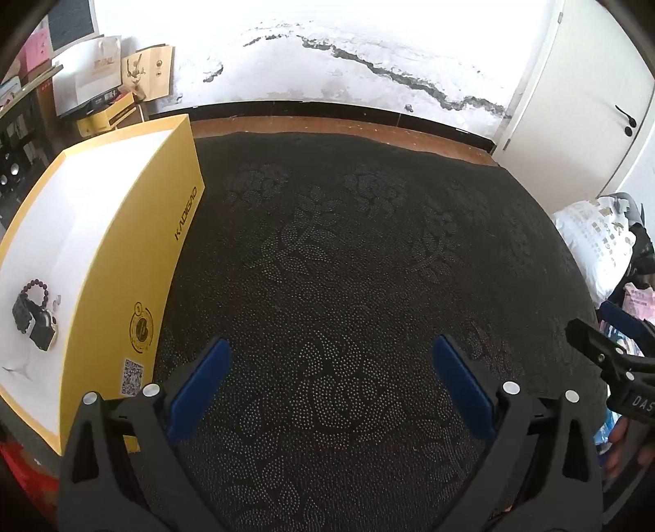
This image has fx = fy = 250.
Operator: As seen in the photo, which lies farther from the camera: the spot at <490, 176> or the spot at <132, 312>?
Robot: The spot at <490, 176>
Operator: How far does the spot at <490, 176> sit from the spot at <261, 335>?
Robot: 51.1 centimeters
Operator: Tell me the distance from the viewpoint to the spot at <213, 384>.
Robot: 9.0 centimeters
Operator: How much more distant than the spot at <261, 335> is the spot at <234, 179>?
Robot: 10.4 centimeters
